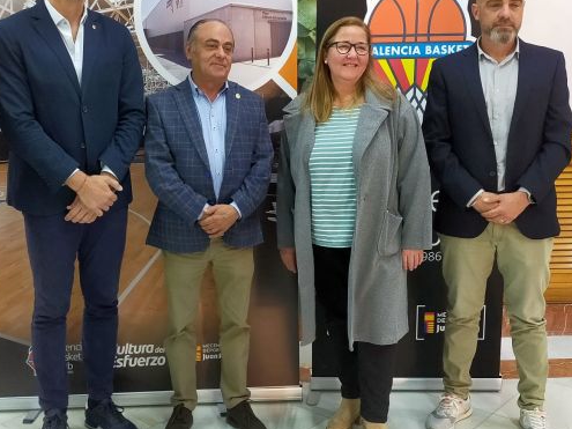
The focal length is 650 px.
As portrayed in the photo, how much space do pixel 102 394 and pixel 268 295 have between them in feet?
2.87

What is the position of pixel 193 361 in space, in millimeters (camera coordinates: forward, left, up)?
(2803, 398, -628)

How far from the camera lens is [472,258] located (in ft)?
9.13

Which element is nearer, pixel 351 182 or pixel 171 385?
pixel 351 182

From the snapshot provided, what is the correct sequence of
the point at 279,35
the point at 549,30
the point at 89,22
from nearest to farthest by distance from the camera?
the point at 89,22 → the point at 279,35 → the point at 549,30

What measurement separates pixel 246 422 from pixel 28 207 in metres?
1.27

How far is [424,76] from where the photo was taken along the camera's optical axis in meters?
3.08

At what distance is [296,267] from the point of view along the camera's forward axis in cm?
270

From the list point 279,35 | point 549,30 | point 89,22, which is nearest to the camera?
point 89,22

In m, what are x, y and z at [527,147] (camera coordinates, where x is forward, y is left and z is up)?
(2.64, -0.94, 0.27)

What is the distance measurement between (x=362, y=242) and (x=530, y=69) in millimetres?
964

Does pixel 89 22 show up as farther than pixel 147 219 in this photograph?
No

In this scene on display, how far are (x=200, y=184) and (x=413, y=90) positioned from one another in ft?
3.79

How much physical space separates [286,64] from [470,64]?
804mm

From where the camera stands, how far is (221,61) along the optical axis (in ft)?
8.33

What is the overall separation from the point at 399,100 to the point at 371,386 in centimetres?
112

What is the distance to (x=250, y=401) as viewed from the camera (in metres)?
3.14

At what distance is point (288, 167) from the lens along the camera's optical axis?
8.75 ft

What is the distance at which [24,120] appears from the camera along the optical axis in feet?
7.57

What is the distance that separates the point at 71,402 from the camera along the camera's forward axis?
9.80 feet

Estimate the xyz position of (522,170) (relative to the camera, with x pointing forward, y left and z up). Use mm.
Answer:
(2666, -932, 176)

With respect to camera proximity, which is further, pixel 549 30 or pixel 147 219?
pixel 549 30

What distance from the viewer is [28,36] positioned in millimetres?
2343
